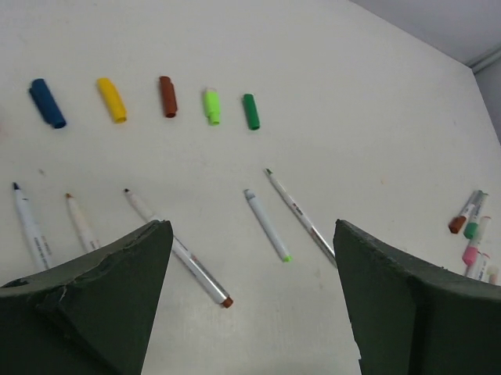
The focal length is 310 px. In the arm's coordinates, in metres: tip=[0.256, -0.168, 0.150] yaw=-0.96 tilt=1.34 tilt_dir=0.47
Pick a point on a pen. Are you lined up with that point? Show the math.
Pen: at (307, 223)
Where the gripper would land, going straight down: (174, 269)
Gap right in the picture ~ 0.134 m
Gap up in the picture ~ 0.060 m
Picture right, in the arm's axes = (cos(yaw), sin(yaw)) = (cos(-0.96), sin(-0.96)) = (0.574, -0.819)
Picture up, in the arm's axes = (-sin(yaw), cos(yaw)) = (0.819, 0.574)
Move = gap right * picture right + gap up * picture up = 0.134 * (0.574, -0.819) + 0.060 * (0.819, 0.574) = (0.126, -0.075) m
New position = tip + move = (0.256, -0.168) + (0.126, -0.075) = (0.382, -0.243) m
Length of the move = sqrt(0.126**2 + (-0.075)**2) = 0.147 m
Lined up (within 0.02 m)? 0.147 >= 0.02, so no
